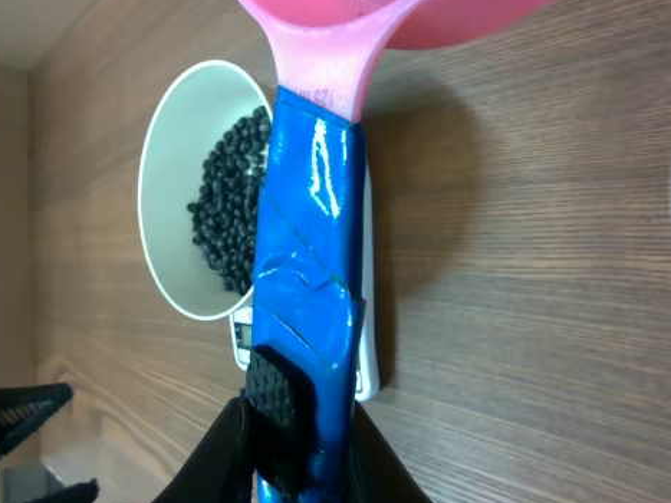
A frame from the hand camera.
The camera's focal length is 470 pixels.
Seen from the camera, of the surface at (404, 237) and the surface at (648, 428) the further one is the surface at (404, 237).
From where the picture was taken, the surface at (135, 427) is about 598 millimeters away.
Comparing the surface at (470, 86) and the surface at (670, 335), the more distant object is the surface at (470, 86).
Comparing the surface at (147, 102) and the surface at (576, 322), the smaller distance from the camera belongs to the surface at (576, 322).
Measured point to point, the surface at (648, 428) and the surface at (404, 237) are 163 millimeters apart.
